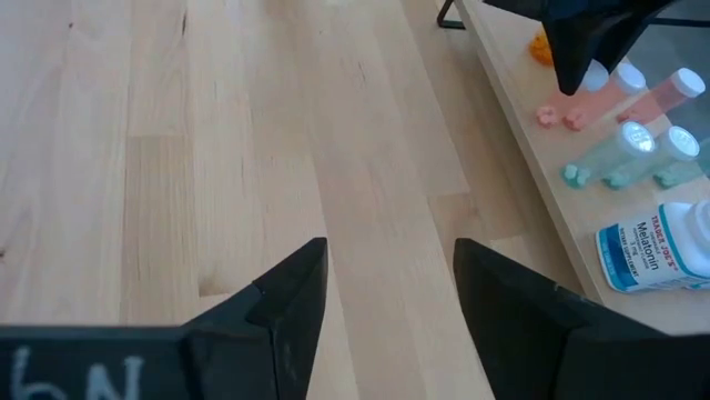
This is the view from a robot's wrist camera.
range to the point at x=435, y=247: 29.9 cm
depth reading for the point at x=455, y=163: 34.3 cm
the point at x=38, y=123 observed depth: 26.2 cm
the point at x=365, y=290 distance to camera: 27.0 cm
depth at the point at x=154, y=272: 23.9 cm
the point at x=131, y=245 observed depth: 24.3 cm
